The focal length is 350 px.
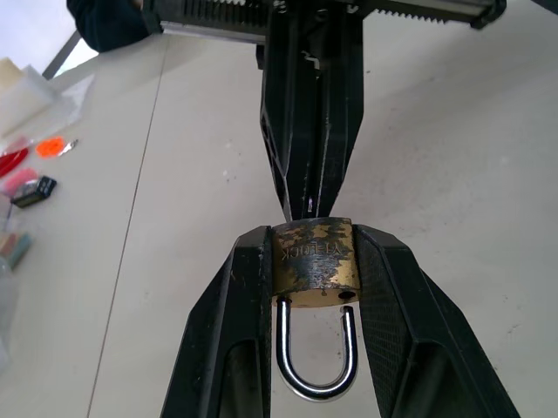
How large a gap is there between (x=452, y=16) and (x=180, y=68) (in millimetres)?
425

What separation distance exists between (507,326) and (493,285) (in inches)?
0.78

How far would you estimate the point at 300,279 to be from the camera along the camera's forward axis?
8.6 centimetres

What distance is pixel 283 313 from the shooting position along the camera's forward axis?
0.289 feet

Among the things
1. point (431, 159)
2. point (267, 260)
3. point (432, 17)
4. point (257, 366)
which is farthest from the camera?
point (431, 159)

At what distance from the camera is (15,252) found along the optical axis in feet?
1.09

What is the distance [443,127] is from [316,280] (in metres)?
0.19

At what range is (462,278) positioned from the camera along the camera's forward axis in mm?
168

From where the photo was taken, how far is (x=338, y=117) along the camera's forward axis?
0.331 feet

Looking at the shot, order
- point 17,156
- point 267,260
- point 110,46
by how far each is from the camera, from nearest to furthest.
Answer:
point 267,260 < point 17,156 < point 110,46

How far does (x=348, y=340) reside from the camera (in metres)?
0.09

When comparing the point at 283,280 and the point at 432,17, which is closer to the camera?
the point at 283,280

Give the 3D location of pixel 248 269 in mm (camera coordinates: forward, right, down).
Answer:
(73, -6, 12)

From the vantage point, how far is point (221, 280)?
0.07 meters

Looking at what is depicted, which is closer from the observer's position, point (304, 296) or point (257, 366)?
point (257, 366)

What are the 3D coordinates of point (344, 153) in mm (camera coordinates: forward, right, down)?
(101, 19, -17)

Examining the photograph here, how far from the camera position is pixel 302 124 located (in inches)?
3.92

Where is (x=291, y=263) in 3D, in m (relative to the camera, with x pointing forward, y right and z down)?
(0.089, 0.003, 0.014)

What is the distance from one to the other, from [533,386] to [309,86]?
0.14 meters

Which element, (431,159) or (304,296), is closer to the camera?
(304,296)

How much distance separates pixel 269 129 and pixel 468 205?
14.0 centimetres

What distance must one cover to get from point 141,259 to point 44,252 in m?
0.13

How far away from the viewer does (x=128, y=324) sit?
0.774 ft
